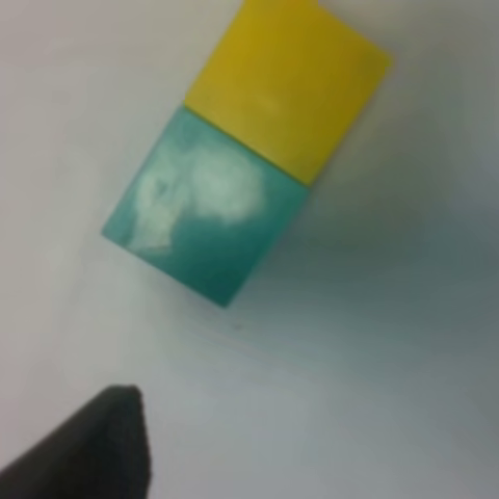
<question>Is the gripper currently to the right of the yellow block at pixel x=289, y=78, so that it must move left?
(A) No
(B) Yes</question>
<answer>(B)</answer>
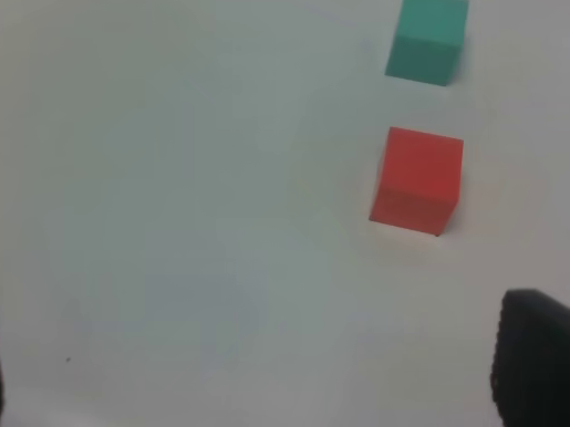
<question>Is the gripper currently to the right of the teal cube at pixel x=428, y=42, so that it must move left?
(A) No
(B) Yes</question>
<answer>(A)</answer>
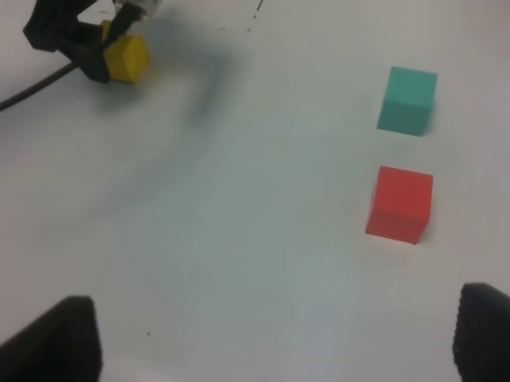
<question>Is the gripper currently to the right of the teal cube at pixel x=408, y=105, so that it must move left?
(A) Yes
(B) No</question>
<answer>(B)</answer>
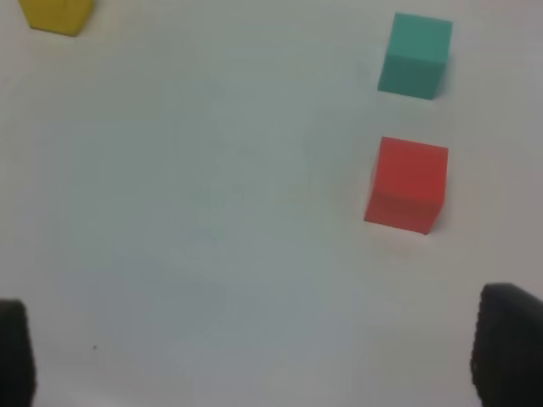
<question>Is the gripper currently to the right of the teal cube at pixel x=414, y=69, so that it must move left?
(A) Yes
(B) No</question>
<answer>(B)</answer>
